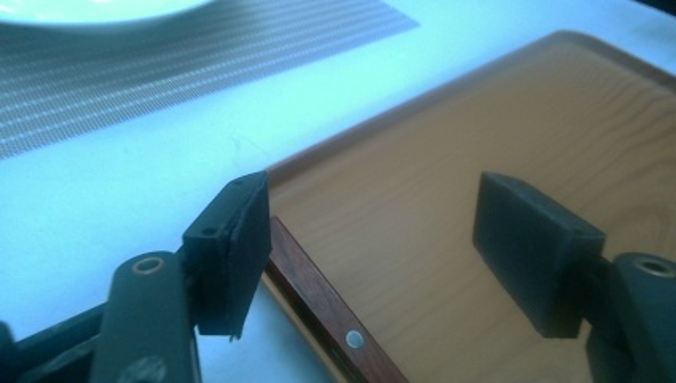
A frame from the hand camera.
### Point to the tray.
(477, 120)

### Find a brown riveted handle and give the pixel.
(322, 307)

